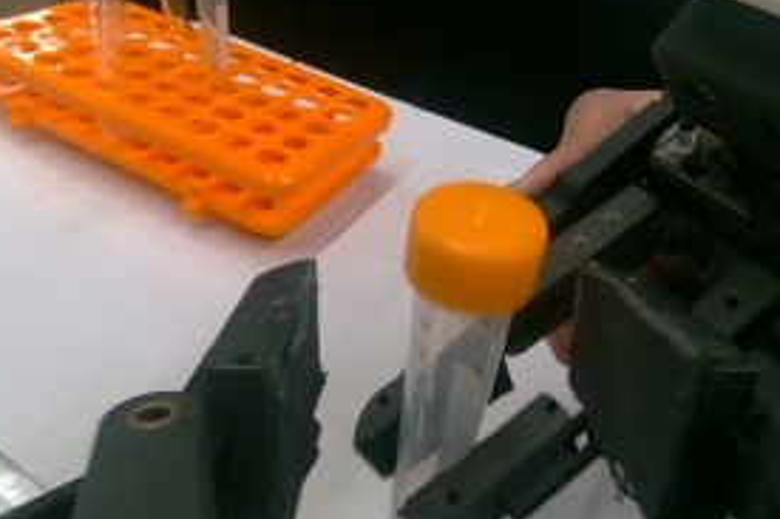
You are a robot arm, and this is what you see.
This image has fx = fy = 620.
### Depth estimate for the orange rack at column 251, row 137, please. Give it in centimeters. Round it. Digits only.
33

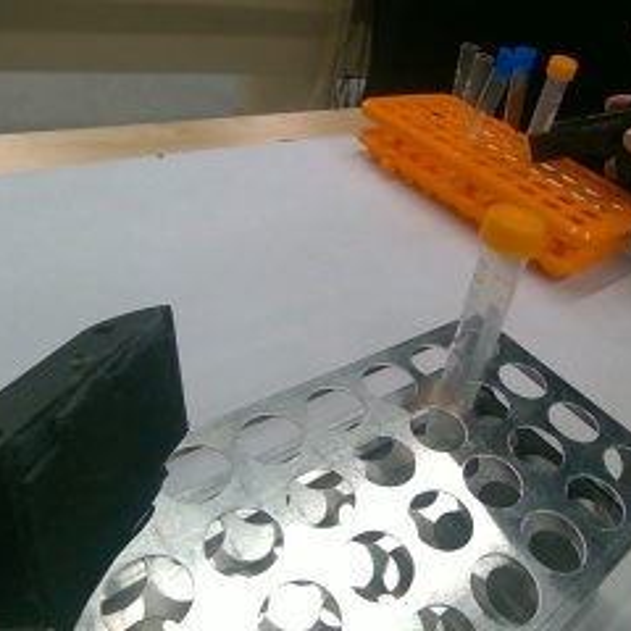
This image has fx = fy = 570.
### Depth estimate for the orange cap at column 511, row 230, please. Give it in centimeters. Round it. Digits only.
19

